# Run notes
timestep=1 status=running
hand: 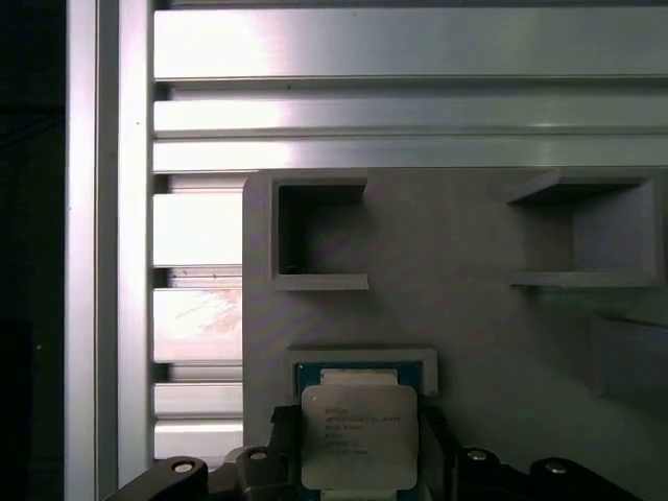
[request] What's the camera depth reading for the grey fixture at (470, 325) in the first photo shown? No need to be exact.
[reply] 17 centimeters
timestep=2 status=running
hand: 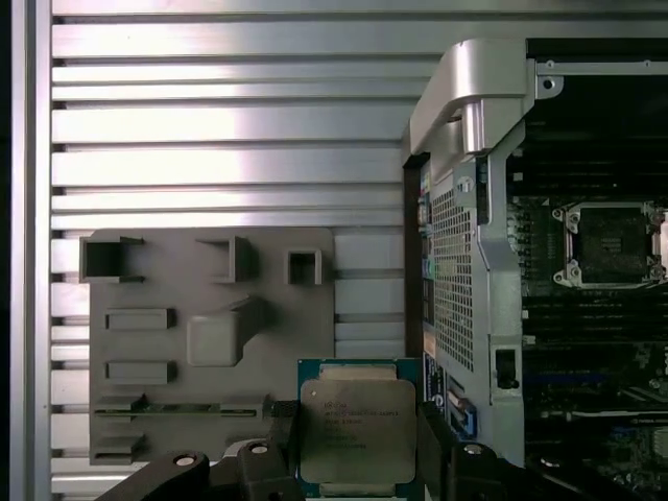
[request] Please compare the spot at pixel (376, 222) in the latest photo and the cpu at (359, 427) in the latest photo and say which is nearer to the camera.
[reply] The cpu at (359, 427) in the latest photo
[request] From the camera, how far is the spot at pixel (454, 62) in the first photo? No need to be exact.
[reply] 18 centimeters
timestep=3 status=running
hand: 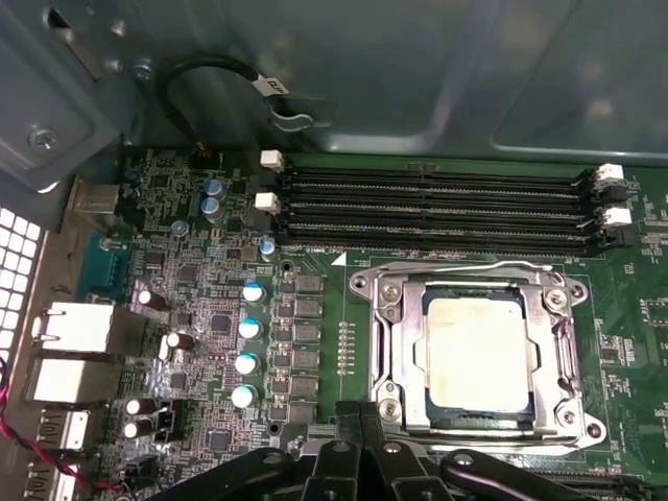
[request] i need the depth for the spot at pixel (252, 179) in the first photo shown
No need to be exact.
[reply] 17 centimeters
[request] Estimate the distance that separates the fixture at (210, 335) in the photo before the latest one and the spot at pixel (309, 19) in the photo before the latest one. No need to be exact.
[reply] 31 centimeters
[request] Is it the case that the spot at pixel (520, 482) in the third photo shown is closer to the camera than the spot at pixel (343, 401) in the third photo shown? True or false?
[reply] True
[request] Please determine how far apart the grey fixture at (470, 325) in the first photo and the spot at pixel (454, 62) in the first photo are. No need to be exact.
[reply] 11 centimeters
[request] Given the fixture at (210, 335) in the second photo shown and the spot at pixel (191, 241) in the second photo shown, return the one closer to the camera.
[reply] The fixture at (210, 335) in the second photo shown
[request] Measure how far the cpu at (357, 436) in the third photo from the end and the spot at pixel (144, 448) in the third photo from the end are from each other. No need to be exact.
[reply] 9 centimeters
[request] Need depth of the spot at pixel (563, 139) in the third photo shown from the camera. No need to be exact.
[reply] 18 centimeters
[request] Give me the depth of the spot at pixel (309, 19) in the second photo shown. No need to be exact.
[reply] 38 centimeters
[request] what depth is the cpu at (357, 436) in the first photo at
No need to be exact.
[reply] 15 centimeters
